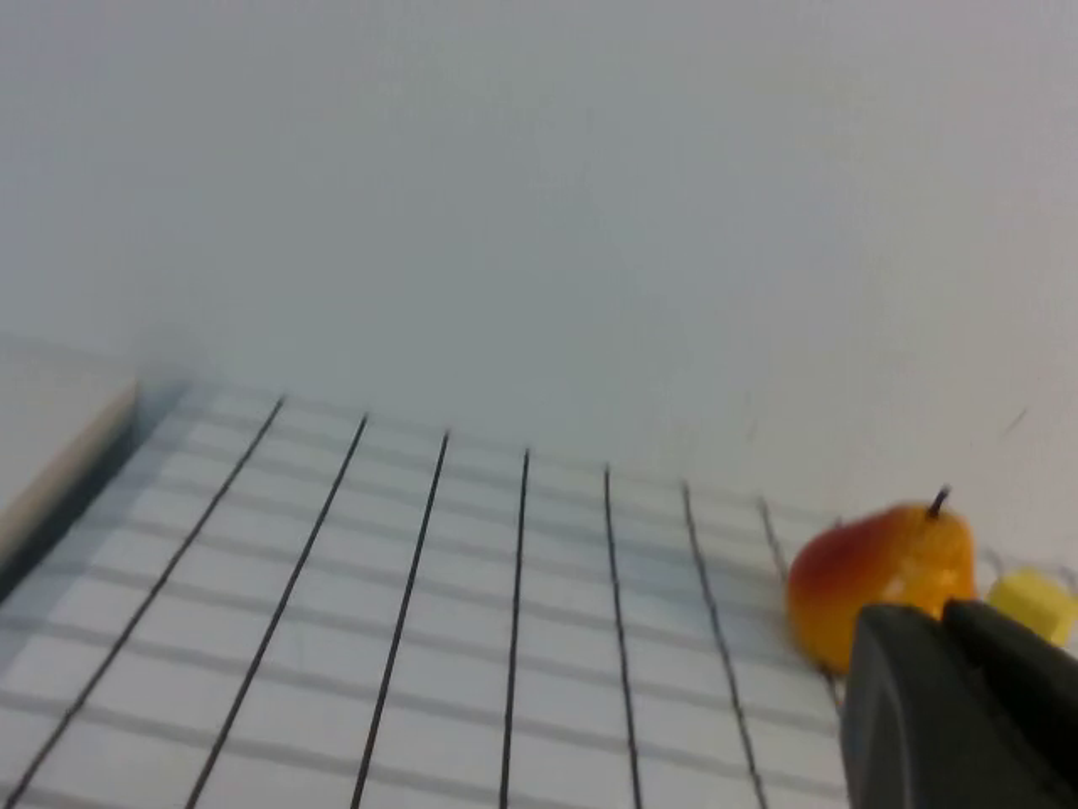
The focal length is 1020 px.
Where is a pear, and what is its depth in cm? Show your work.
Position in the image: (869, 573)
Edges: (791, 628), (967, 523)
Size in the image = √((967 − 791)² + (628 − 523)²) = 205 px
Real size ≈ 9.4 cm
Depth = focal length × real size ÷ size in the image = 1020 × 9.4 ÷ 205 = 46.8 cm
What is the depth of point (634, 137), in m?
0.542
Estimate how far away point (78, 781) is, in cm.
32.8
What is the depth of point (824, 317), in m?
0.588
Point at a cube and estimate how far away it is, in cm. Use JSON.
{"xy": [1031, 604], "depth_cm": 52.4}
